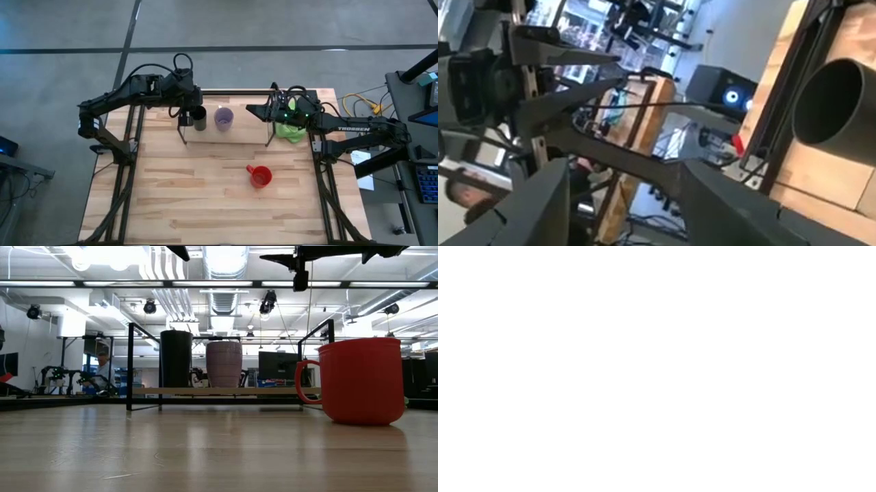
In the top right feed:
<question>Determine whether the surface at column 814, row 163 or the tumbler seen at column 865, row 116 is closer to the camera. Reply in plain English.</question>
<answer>Of the surface at column 814, row 163 and the tumbler seen at column 865, row 116, the one in front from the camera's view is the tumbler seen at column 865, row 116.</answer>
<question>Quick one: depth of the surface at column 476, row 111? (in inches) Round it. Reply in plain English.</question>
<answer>From the lens, the surface at column 476, row 111 is about 11 inches away.</answer>
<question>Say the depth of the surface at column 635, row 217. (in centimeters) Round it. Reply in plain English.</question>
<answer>From where the picture was taken, the surface at column 635, row 217 is about 178 centimeters away.</answer>
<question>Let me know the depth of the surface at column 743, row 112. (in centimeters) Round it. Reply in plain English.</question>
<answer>From where the picture was taken, the surface at column 743, row 112 is about 223 centimeters away.</answer>
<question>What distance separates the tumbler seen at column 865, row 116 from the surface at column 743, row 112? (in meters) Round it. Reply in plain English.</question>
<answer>The direct distance between the tumbler seen at column 865, row 116 and the surface at column 743, row 112 works out to 1.95 meters.</answer>
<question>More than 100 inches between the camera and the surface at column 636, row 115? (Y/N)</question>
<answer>N</answer>
